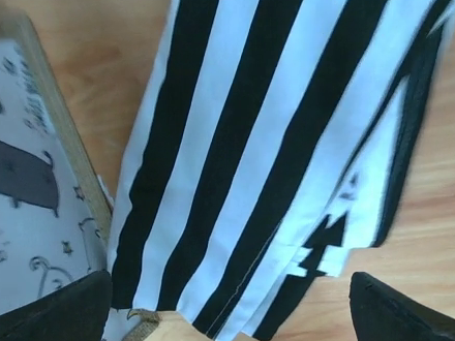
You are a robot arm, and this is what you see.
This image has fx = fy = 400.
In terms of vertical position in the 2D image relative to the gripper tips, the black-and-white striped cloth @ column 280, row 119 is further up.
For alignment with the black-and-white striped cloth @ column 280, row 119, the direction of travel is right.
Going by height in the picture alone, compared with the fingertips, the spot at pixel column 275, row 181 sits higher.
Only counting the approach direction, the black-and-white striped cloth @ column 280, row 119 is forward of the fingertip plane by 11.3 cm.
